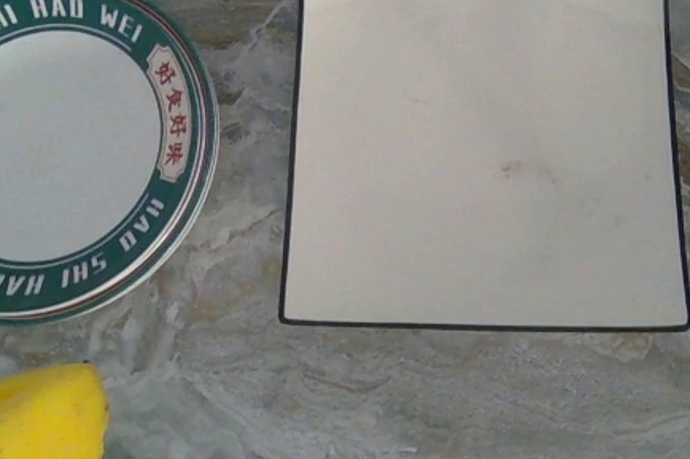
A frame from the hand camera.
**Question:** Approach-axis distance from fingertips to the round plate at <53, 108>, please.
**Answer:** about 258 mm

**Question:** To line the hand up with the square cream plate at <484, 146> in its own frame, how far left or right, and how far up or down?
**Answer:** 41 mm to the right; 76 mm down

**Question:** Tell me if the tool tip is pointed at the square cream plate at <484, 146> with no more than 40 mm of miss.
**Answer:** no

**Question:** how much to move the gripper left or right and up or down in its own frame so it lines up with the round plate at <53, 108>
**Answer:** 203 mm to the left; 51 mm down

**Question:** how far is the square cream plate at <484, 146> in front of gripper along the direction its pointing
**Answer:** about 265 mm

